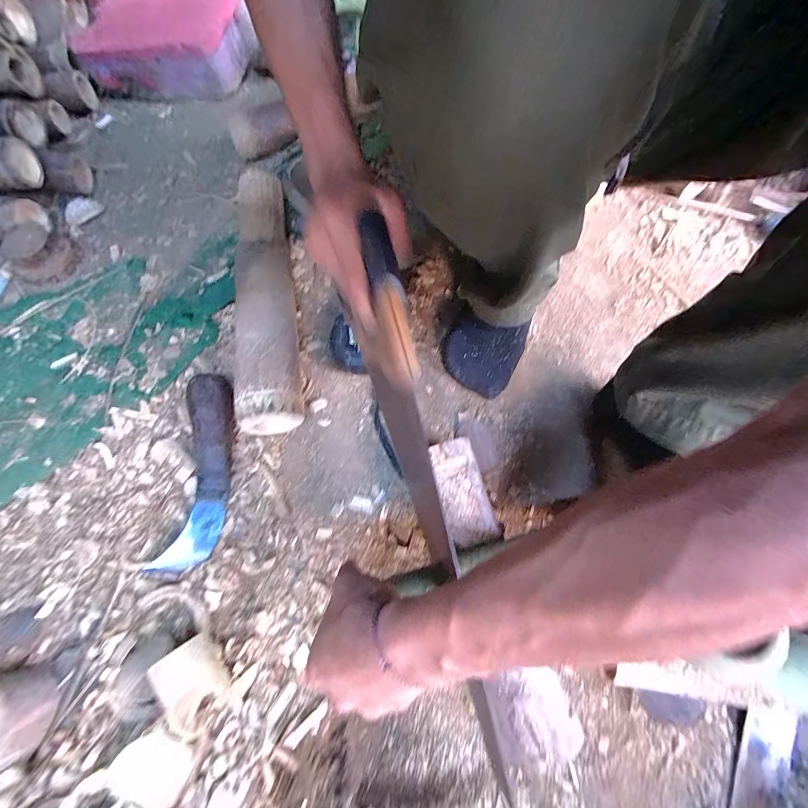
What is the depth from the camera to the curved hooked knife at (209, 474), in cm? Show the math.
Opposite edges: (223, 376), (175, 576)
Actual span parallel to the image plane ≈ 23.8 cm
Apparent span = √((223 − 175)² + (576 − 376)²) = 206 px
Focal length ≈ 390 px
Distance from the camera = focal length × actual span / apparent span = 390 × 23.8 / 206 = 45.1 cm
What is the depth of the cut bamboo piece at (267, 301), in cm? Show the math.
Opposite edges: (266, 170), (264, 435)
Actual span parallel to the image plane ≈ 34.3 cm
Apparent span = √((266 − 264)² + (435 − 170)²) = 265 px
Distance from the camera = focal length × actual span / apparent span = 390 × 34.3 / 265 = 50.5 cm
